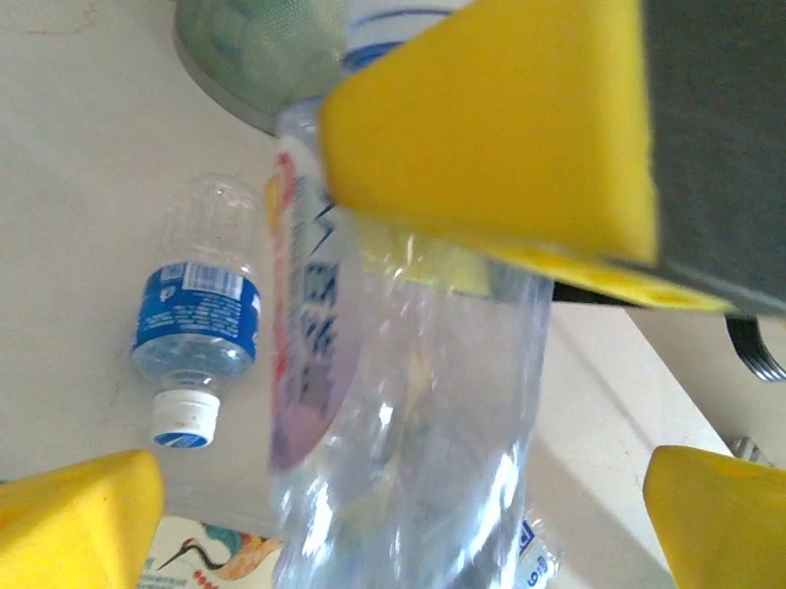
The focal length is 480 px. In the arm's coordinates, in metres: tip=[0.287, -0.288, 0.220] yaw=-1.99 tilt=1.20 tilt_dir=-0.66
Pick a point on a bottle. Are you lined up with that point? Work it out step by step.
Bottle: pixel (198, 324)
Where the gripper would land if it went straight down: (401, 473)
Error right in the picture ~ -0.034 m
Error up in the picture ~ 0.108 m
Picture right, in the arm's axes = (cos(yaw), sin(yaw)) = (cos(-1.99), sin(-1.99)) = (-0.407, -0.913)
Picture up, in the arm's axes = (-sin(yaw), cos(yaw)) = (0.913, -0.407)
Move = error right * picture right + error up * picture up = -0.034 * (-0.407, -0.913) + 0.108 * (0.913, -0.407) = (0.112, -0.013) m
Target = tip + move = (0.287, -0.288) + (0.112, -0.013) = (0.399, -0.301) m
Distance to move = sqrt(0.112**2 + (-0.013)**2) = 0.113 m
Lined up (within 0.02 m)? 0.113 >= 0.02, so no
